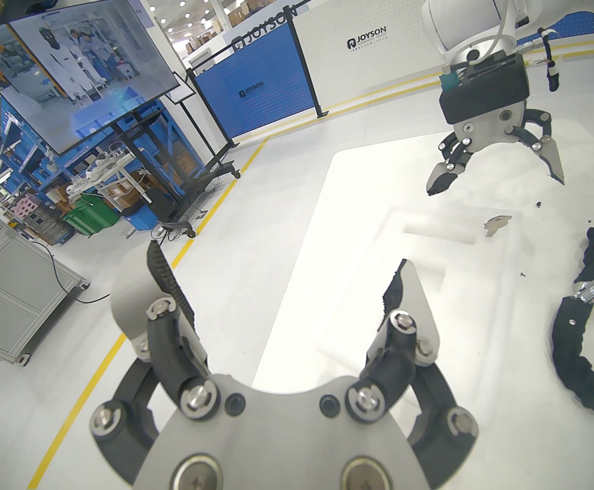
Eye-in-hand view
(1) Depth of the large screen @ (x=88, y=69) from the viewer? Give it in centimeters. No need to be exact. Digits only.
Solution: 143
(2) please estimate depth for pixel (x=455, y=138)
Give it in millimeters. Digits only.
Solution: 275
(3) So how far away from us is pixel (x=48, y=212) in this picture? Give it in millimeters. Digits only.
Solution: 3802
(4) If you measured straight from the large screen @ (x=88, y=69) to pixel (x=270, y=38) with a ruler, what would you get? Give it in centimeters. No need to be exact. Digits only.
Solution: 193
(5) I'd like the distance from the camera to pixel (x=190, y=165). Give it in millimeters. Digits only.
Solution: 2945
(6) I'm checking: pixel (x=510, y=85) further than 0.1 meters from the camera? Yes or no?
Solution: yes
